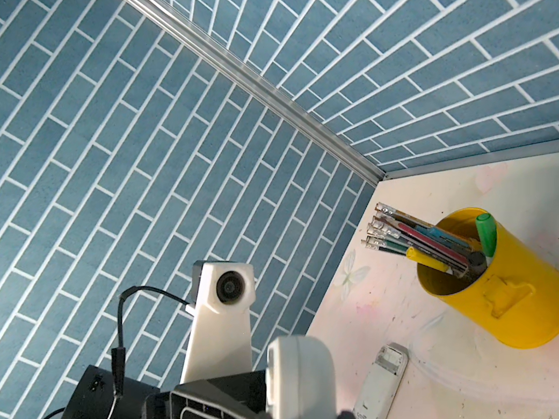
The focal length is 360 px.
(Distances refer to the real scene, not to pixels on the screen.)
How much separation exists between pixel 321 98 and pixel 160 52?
0.33m

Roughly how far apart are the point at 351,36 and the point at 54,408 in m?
0.80

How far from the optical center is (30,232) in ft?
2.25

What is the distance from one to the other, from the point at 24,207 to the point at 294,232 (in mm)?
518

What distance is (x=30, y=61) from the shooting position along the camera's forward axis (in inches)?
27.21

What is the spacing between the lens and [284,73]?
2.390 ft

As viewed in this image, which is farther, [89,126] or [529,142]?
[89,126]

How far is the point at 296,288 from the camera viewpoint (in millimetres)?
832

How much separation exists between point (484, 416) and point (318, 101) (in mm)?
579

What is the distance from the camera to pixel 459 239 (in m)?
0.36

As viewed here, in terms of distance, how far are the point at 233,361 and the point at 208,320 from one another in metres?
0.03

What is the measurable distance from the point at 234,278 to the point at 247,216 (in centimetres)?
54.5

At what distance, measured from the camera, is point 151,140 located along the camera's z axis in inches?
29.45

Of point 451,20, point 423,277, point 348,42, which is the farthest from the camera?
point 348,42

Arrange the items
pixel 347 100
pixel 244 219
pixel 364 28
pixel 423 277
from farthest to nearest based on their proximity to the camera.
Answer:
pixel 244 219, pixel 347 100, pixel 364 28, pixel 423 277

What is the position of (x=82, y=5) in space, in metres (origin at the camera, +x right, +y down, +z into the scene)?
(-0.364, -0.355, 0.717)

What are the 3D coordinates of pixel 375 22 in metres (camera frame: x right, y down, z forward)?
(0.128, -0.230, 0.481)

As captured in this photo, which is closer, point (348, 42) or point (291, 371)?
point (291, 371)

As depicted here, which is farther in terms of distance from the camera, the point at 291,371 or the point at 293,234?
the point at 293,234

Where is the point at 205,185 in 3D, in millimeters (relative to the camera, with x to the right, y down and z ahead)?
(-152, -44, 777)

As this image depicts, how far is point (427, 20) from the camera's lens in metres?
0.43

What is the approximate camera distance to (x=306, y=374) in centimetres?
8.6

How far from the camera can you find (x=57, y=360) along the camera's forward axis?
2.269ft
